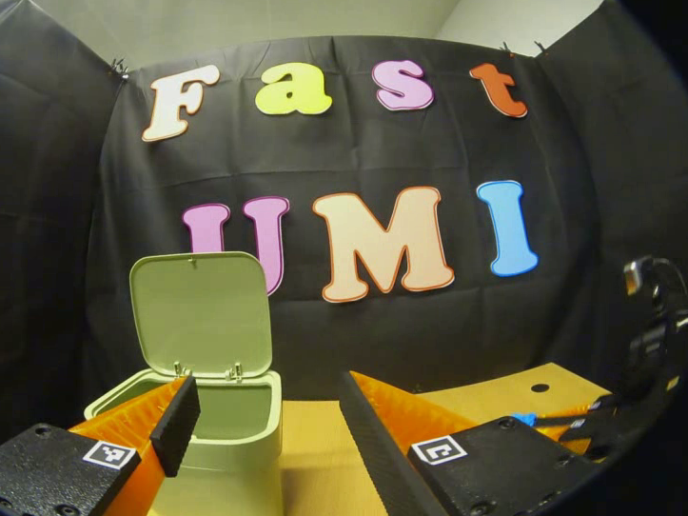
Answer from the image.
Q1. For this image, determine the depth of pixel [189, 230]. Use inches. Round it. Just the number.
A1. 29

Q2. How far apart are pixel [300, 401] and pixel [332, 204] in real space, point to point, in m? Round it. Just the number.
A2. 0.60

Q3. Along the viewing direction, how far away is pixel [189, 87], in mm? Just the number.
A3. 739

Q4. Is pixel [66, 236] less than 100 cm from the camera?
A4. yes

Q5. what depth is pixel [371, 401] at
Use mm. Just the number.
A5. 119

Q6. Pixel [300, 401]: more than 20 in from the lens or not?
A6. yes

